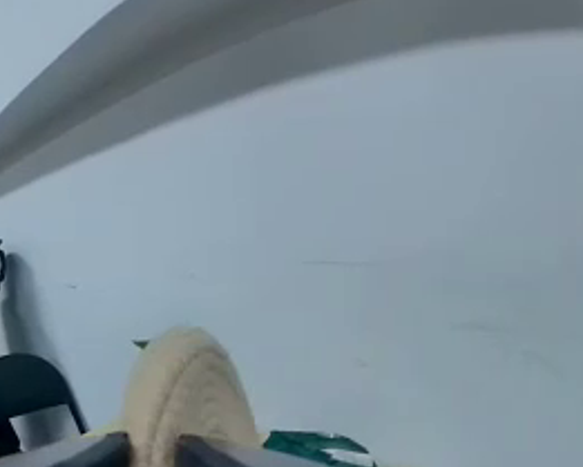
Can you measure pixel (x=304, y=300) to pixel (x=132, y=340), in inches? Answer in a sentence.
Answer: Pixel (x=304, y=300) and pixel (x=132, y=340) are 17.1 inches apart.
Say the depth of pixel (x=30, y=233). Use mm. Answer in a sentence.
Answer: Along the camera's viewing axis, pixel (x=30, y=233) is 890 millimetres out.
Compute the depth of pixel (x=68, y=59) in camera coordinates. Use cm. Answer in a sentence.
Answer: Pixel (x=68, y=59) is at a depth of 53.8 centimetres.
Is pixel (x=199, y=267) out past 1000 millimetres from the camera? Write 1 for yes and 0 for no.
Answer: 0
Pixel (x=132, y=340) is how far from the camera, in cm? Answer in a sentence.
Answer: Pixel (x=132, y=340) sits 69.3 centimetres from the camera.
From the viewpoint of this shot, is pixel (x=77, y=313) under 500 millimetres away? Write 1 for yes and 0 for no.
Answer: 0
